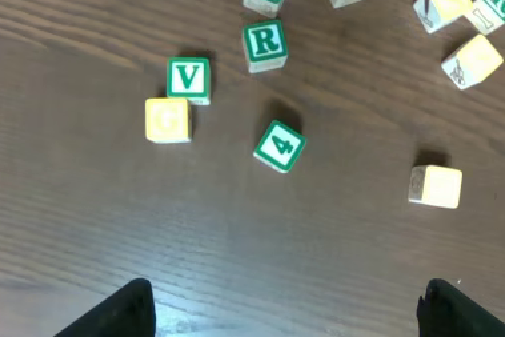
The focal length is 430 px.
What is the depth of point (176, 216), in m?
0.344
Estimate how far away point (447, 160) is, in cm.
37.1
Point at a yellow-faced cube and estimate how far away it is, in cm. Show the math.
Location: (167, 111)
Opposite edges: (167, 97), (167, 141)
Apparent span = 141 - 97 = 44 px
Real span ≈ 3.3 cm
Depth = focal length × real span / apparent span = 430 × 3.3 / 44 = 32.2 cm
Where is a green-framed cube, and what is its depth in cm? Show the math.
Location: (283, 143)
Opposite edges: (269, 166), (291, 129)
Apparent span = √((291 - 269)² + (166 - 129)²) = 43 px
Real span ≈ 3.2 cm
Depth = focal length × real span / apparent span = 430 × 3.2 / 43 = 32.0 cm
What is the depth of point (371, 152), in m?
0.365
